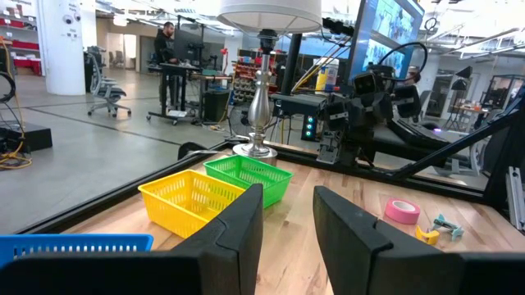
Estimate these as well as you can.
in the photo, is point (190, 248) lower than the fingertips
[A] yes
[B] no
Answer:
[A]
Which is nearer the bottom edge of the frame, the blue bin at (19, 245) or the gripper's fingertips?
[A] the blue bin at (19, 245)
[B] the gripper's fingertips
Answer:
[A]
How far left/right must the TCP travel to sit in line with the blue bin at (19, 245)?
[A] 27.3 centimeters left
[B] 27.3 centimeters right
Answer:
[A]
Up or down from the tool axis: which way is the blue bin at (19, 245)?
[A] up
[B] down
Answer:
[B]
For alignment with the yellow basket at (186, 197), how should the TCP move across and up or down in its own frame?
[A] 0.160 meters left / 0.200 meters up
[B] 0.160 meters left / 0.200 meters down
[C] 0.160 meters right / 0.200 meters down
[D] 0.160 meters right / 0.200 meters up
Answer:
[B]
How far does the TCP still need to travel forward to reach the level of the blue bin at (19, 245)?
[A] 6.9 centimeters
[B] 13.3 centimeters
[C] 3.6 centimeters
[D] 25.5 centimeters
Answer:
[B]
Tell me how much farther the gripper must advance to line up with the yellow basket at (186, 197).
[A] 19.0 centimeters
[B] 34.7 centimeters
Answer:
[B]
